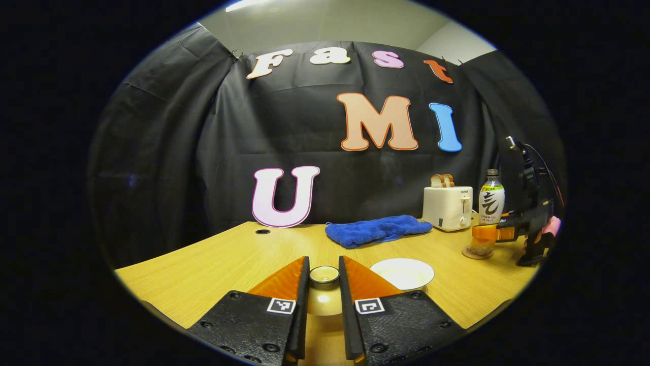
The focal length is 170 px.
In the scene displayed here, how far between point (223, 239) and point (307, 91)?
30.72 inches

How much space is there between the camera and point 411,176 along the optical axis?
0.628 metres

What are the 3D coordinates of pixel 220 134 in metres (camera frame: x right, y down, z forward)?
(-0.489, -0.272, 0.625)

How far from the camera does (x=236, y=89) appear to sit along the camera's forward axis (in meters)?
0.656

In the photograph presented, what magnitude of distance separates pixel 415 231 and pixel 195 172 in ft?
2.877

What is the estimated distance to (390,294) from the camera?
0.239 feet

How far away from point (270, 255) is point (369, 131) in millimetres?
625

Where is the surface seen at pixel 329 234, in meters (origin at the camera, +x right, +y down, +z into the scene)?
(0.018, 0.168, 0.475)

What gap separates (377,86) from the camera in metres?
0.629

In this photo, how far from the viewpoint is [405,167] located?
0.630m

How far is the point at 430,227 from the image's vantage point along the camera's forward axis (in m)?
0.441

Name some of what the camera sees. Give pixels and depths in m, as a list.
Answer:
- teacup lid (324, 275): 0.116 m
- table (213, 264): 0.238 m

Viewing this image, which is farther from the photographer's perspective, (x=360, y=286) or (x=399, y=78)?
(x=399, y=78)

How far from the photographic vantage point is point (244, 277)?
0.215 meters

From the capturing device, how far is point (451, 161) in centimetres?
59.6

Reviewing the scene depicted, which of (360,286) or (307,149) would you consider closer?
(360,286)

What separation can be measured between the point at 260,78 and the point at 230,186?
709mm

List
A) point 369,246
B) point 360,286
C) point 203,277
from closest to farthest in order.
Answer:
1. point 360,286
2. point 203,277
3. point 369,246
